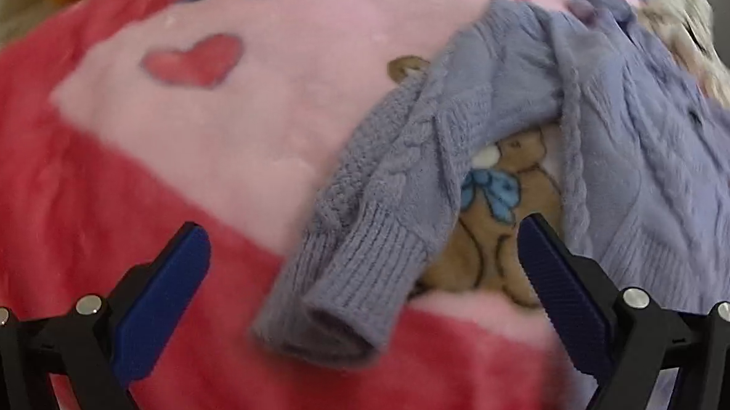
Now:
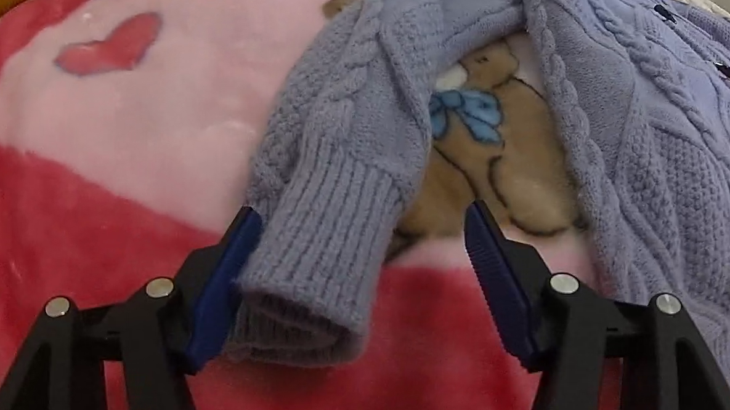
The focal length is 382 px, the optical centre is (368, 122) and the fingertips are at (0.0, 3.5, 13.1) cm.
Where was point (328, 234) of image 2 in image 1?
[374, 279]
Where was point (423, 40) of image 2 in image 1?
[470, 130]
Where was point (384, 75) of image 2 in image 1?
[433, 156]
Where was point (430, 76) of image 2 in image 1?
[468, 161]
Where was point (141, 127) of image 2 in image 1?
[220, 147]
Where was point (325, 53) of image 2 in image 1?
[388, 122]
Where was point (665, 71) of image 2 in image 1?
[674, 181]
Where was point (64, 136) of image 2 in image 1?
[147, 138]
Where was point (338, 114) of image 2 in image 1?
[394, 187]
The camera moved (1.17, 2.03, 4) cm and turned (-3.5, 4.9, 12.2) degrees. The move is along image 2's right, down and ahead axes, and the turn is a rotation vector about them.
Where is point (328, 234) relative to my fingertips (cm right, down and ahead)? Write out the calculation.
In image 1: (374, 279)
Lens distortion: too large to triangulate
Depth by eye ~ 10.2 cm
Right of the camera = (x - centre x) * depth / focal length = (328 - 368) * 10.2 / 382 = -1.1 cm
Down from the camera = (y - centre y) * depth / focal length = (234 - 122) * 10.2 / 382 = 3.0 cm
From the fingertips = (right, down, depth) - fingertips = (-1.1, 3.0, 10.2) - (0.0, 3.5, 13.1) = (-1.1, -0.5, -2.9) cm
Would closing now pinch that exact spot? maybe
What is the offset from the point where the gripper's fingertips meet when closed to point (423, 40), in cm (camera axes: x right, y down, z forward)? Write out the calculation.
In image 1: (470, 130)
Lens distortion: small
With the camera's turn undone = (470, 130) rotated by (3.5, -4.9, -12.2) degrees = (433, 89)
Shift in y = 89 - 40 = 49 px
Pixels from centre = 89 - 122 = -33 px
Depth = (focal length * move down - pixels from centre * move ahead) / shift = (382 * 2.03 - (-33) * 4) / 49 = (775.46 - (-132)) / 49 = 907.46 / 49 = 18.5 cm
Right of the camera = (x - centre x) * depth / focal length = (423 - 368) * 18.5 / 382 = 2.7 cm
Down from the camera = (y - centre y) * depth / focal length = (40 - 122) * 18.5 / 382 = -4.0 cm
From the fingertips = (right, down, depth) - fingertips = (2.7, -4.0, 18.5) - (0.0, 3.5, 13.1) = (2.7, -7.5, 5.4) cm
Would closing now pinch that exact spot? no
